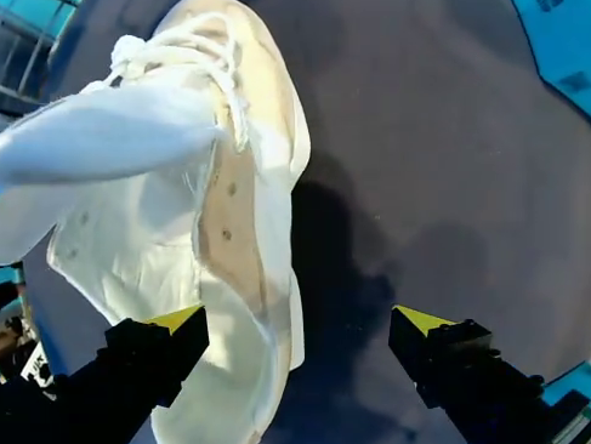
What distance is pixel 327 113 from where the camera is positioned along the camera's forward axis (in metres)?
0.172

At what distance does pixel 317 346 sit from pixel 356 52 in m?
0.235

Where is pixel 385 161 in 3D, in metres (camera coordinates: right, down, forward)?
(0.064, -0.043, 0.172)

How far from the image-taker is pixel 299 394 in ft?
0.616

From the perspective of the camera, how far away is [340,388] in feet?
0.609

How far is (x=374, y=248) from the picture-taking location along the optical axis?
0.177 m

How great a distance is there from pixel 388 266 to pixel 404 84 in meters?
0.142

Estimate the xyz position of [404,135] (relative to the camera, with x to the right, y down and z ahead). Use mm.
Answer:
(81, -64, 170)

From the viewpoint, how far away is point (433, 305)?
0.177m

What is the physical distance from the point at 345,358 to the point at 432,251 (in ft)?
0.359

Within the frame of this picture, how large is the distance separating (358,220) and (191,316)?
0.415ft

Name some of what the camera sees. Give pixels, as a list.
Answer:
- shoe [216,223]

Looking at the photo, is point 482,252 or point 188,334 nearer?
point 188,334

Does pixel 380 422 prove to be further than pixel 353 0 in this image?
Yes

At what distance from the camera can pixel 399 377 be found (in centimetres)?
18.2

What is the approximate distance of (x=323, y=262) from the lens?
0.589ft

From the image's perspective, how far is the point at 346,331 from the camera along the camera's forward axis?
0.182m

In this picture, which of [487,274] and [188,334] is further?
[487,274]
